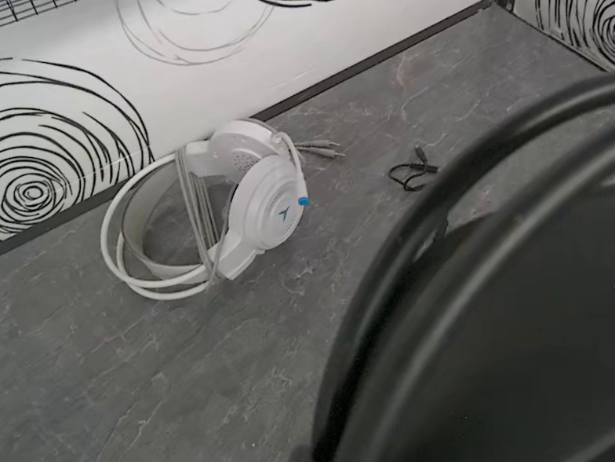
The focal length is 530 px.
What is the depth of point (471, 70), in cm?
75.2
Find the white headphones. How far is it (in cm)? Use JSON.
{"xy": [249, 152], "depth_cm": 57.8}
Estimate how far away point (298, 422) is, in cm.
46.7
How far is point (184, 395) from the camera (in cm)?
49.1
